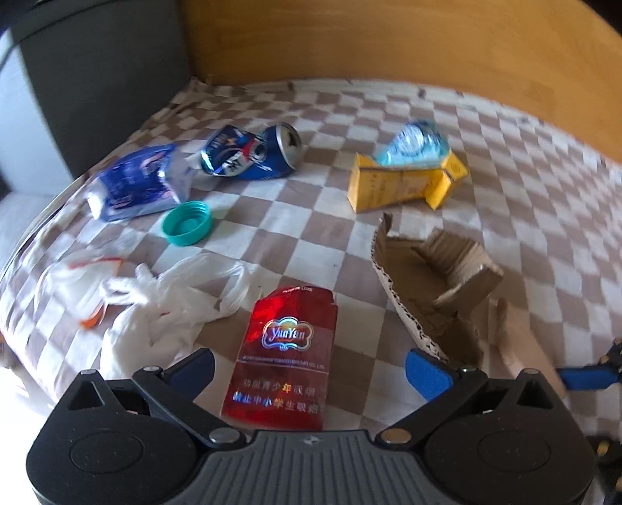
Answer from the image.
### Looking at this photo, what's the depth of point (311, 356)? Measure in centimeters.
15.2 cm

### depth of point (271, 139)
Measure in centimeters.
25.6 cm

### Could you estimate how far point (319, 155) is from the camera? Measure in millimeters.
316 mm

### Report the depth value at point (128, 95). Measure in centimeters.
35.1 cm

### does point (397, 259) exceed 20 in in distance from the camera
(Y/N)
N

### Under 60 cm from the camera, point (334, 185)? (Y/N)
Y

